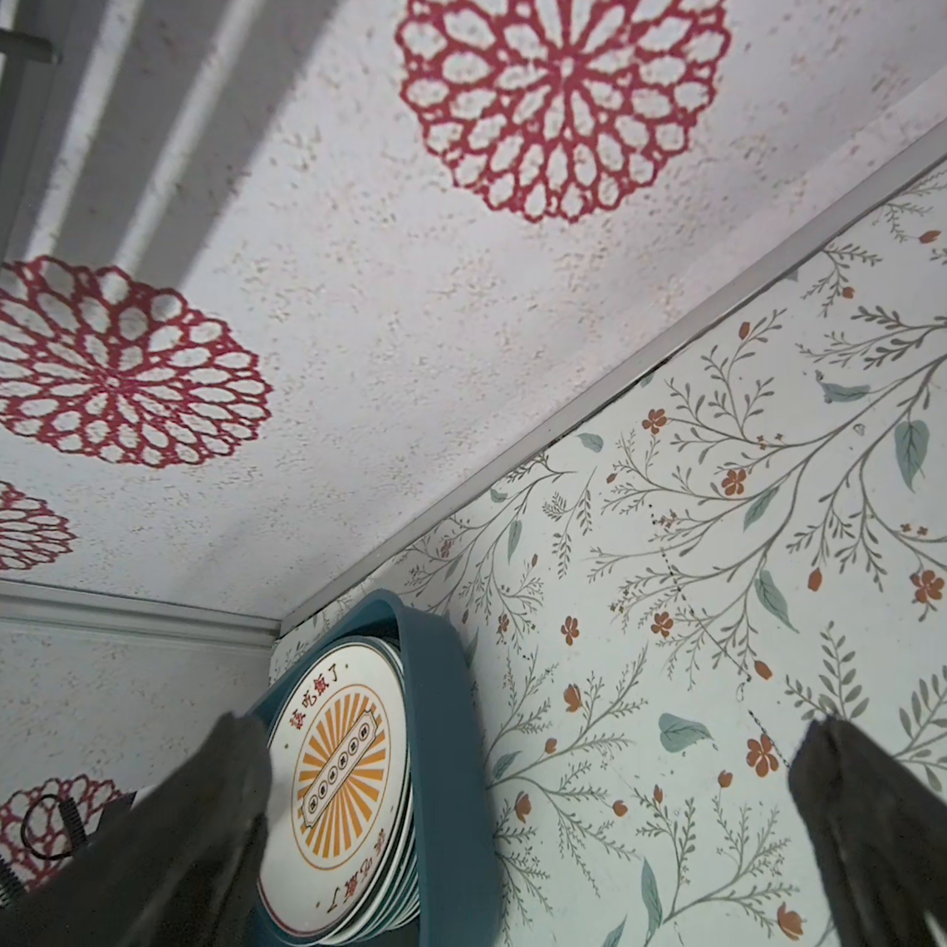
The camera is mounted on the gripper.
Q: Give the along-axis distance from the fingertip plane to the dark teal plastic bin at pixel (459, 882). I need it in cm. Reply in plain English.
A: In the pointing direction, the distance still to close between the jaws and the dark teal plastic bin is 11.7cm.
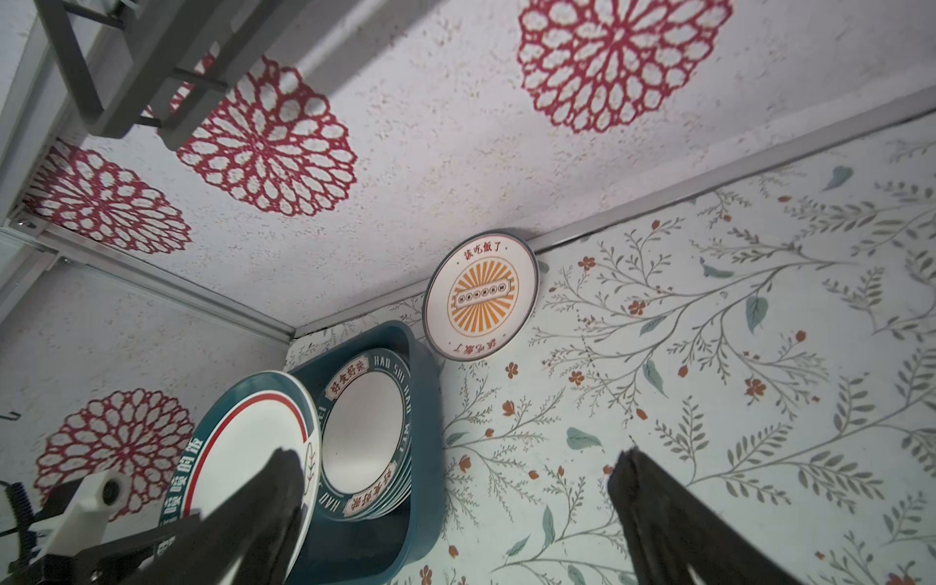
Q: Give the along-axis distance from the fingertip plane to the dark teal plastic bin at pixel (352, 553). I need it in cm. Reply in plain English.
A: In the pointing direction, the distance still to close between the jaws and the dark teal plastic bin is 15.1cm.
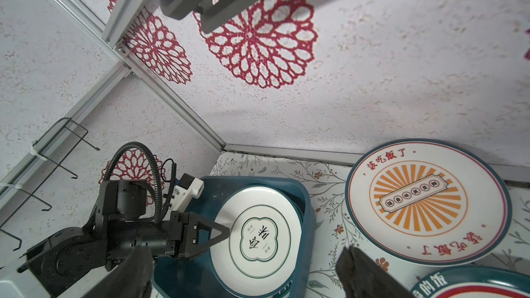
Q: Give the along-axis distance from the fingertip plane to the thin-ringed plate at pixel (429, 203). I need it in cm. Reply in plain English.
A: In the pointing direction, the distance still to close between the jaws and the thin-ringed plate at pixel (429, 203) is 15.1cm.
